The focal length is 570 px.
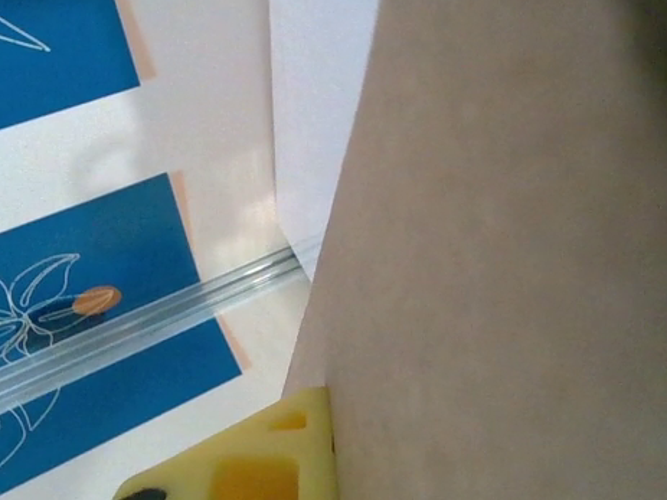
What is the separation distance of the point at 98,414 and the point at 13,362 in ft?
0.433

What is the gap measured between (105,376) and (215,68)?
476 millimetres

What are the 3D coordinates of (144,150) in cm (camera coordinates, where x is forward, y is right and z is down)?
(58.2, -19.4, -10.3)

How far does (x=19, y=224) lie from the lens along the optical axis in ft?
1.885

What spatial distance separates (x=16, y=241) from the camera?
1.947 feet

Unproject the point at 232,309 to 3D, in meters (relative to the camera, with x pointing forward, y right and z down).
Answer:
(0.856, -0.151, 0.088)

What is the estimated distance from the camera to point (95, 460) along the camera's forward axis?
735 millimetres

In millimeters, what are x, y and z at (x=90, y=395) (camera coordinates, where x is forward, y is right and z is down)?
(779, -330, 197)

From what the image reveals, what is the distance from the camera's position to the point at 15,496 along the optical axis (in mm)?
709

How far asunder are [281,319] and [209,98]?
0.383 meters

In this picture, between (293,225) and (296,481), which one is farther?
(293,225)

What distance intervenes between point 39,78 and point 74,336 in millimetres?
428

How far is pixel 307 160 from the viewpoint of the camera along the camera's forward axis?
0.581 meters

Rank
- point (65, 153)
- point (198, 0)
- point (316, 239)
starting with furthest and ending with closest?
1. point (316, 239)
2. point (65, 153)
3. point (198, 0)

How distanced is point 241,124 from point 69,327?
14.82 inches

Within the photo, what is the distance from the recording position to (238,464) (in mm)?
73

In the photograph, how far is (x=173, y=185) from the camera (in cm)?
64.5

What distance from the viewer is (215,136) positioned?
0.616 metres

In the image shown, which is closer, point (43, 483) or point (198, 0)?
point (198, 0)

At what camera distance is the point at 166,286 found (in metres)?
0.800

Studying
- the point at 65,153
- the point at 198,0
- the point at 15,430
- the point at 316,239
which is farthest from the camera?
the point at 15,430

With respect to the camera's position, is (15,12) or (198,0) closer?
(15,12)

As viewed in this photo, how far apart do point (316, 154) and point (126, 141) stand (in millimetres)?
190
